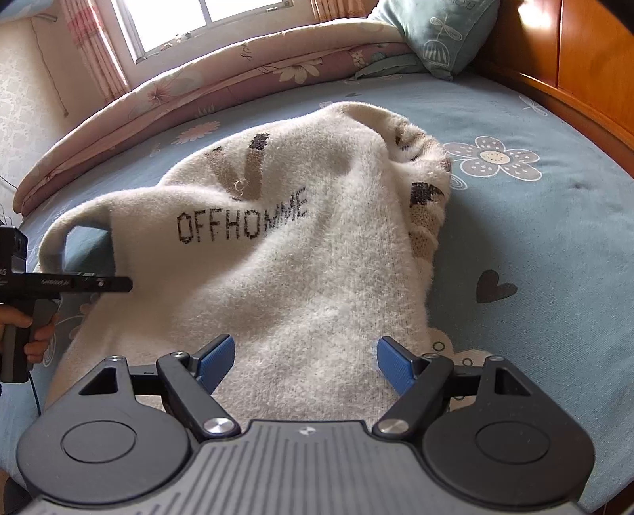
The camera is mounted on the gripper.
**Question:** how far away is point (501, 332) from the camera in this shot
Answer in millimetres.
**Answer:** About 194 millimetres

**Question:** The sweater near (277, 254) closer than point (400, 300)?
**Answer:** No

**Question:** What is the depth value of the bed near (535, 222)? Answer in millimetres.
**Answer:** About 254 millimetres

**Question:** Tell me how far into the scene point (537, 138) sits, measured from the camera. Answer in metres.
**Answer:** About 0.371 metres

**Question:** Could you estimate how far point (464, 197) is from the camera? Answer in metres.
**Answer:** About 0.308 metres

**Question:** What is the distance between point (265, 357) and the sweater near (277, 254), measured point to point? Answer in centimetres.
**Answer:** About 8.9 centimetres

